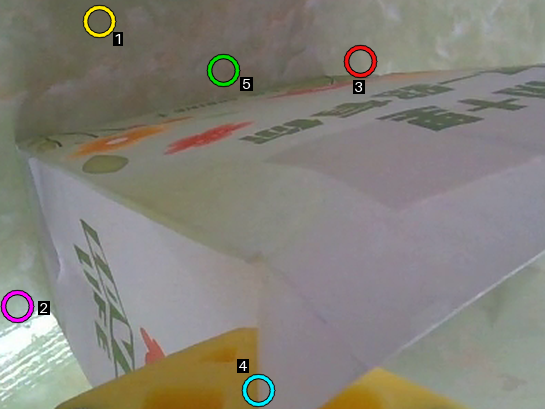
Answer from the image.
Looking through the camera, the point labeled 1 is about 28 cm away.
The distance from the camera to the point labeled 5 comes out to 33 cm.
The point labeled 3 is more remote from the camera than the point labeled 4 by 32 cm.
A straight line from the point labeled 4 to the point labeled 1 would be 26 cm long.
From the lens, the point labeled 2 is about 29 cm away.
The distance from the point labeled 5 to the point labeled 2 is 18 cm.
